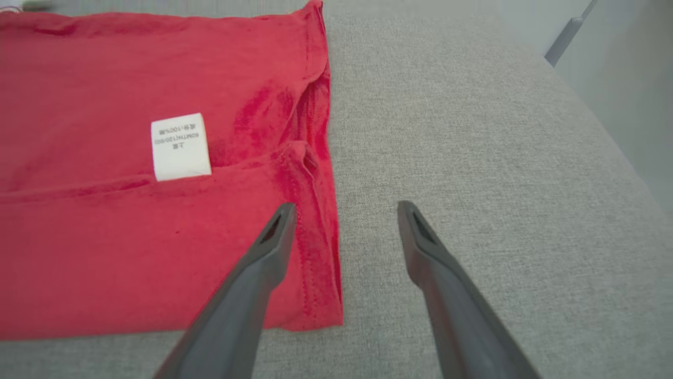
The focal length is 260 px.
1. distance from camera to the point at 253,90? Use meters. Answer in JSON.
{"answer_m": 0.177}
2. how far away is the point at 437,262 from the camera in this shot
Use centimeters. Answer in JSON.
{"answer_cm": 7.5}
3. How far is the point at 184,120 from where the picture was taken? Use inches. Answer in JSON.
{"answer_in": 5.2}
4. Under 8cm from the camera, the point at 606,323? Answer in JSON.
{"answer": false}
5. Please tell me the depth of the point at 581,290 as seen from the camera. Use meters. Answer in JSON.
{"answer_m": 0.134}
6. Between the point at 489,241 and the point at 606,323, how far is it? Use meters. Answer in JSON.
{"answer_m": 0.071}
